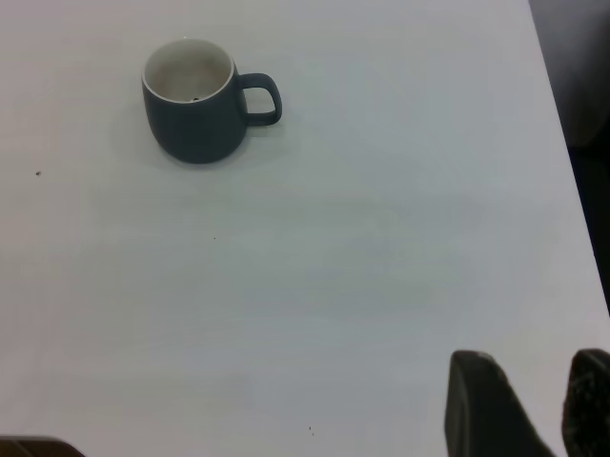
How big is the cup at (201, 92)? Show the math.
Actual size ~ 11.2 cm
Endpoints: (168, 43), (238, 145)
Size in the image = sqrt((238 - 168)**2 + (145 - 43)**2) = 124 px
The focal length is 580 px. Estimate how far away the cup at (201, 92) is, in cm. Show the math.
Depth = focal length * actual size / size in the image = 580 * 11.2 / 124 = 52.4 cm
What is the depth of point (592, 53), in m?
1.077
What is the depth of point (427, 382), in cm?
47.0
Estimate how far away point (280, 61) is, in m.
0.644
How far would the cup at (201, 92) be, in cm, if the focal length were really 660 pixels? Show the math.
Depth = focal length * actual size / size in the image = 660 * 11.2 / 124 = 59.6 cm
